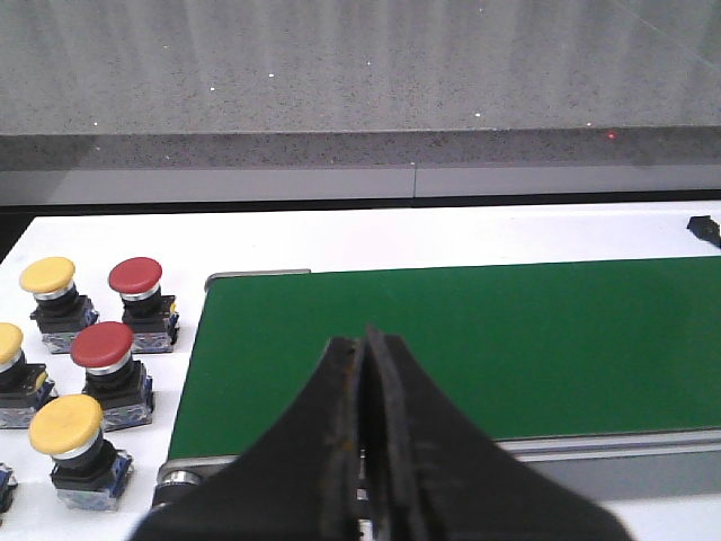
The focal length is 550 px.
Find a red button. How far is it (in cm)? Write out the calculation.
Position in the image: (133, 276)
Edges: (109, 275), (160, 275)
Span in the image = 160 − 109 = 51 px
Real span ≈ 3.6 cm
Distance = focal length × real span ÷ span in the image = 550 × 3.6 ÷ 51 = 38.8 cm
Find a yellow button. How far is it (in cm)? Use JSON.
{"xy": [69, 422], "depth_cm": 31.1}
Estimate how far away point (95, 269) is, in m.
0.531
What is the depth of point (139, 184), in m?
0.592
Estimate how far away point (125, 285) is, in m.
0.402
